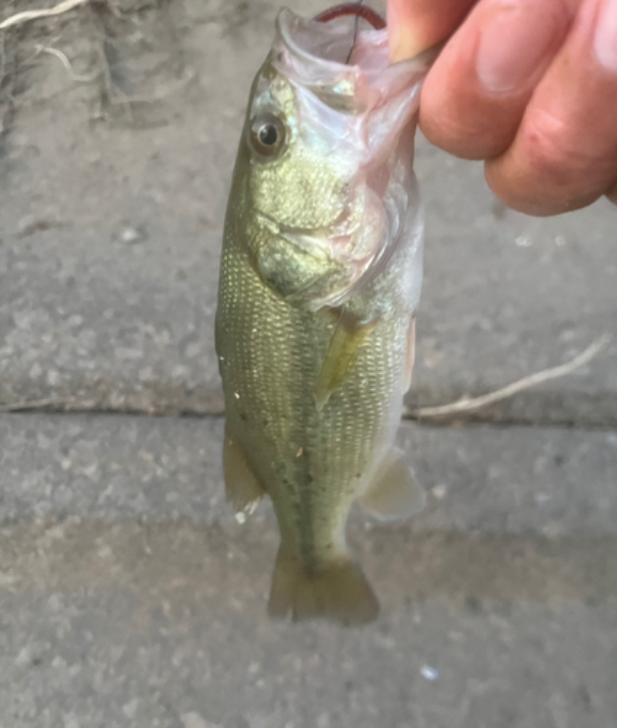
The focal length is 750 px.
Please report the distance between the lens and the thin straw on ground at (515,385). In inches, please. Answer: about 11.4 inches
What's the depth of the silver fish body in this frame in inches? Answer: about 7.0 inches
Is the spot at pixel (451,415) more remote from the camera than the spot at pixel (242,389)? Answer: yes
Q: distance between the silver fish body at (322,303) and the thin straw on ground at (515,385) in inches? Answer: about 5.4 inches
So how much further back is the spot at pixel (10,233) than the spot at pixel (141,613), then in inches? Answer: about 2.0 inches
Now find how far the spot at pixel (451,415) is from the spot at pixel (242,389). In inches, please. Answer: about 4.7 inches
